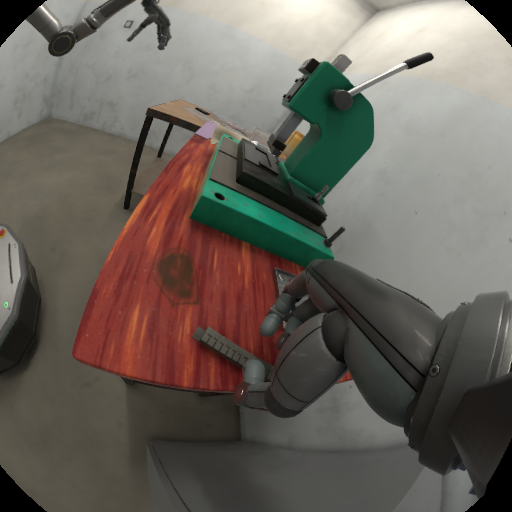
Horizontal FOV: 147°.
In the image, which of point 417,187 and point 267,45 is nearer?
point 417,187

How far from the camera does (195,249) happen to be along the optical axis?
0.250 metres

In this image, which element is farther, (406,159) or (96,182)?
(96,182)

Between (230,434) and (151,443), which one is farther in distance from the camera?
(230,434)

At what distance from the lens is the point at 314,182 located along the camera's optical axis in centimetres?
41.0

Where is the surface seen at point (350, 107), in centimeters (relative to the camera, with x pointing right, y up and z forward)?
(18.3, 28.7, 28.0)

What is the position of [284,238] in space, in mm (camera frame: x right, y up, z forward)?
(46, 28, 320)

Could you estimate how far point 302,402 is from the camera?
0.266 feet

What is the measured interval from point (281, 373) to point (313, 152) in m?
0.396

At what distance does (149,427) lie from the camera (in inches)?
19.17

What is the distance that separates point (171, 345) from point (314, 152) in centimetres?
40.5

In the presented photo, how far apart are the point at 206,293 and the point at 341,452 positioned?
1.792 ft

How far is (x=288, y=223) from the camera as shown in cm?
34.0

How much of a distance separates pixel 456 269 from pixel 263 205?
42.6 centimetres

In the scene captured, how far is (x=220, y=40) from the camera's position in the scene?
38.01 inches

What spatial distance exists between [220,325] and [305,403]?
0.138m

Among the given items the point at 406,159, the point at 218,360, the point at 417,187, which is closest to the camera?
the point at 218,360

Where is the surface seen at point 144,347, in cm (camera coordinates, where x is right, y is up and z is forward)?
(-9.9, -8.1, 14.4)

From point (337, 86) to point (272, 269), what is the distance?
35.9 centimetres

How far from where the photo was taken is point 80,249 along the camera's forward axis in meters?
0.746

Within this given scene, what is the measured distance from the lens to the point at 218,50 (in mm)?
1043

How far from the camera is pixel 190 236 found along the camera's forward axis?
25.9 cm

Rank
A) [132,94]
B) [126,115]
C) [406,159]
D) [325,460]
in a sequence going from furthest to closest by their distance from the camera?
[126,115] > [132,94] > [406,159] > [325,460]
